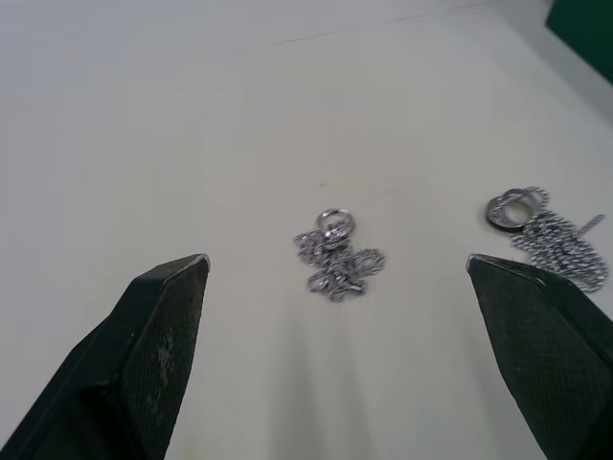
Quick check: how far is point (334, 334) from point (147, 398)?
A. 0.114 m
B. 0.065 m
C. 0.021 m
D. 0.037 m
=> A. 0.114 m
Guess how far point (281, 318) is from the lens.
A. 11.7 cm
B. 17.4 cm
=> B. 17.4 cm
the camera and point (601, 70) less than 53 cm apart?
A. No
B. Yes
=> B. Yes
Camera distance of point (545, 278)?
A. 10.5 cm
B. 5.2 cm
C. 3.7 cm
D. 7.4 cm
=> D. 7.4 cm
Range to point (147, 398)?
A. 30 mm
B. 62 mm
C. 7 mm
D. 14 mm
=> B. 62 mm
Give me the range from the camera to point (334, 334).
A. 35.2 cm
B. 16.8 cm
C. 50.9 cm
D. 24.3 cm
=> B. 16.8 cm
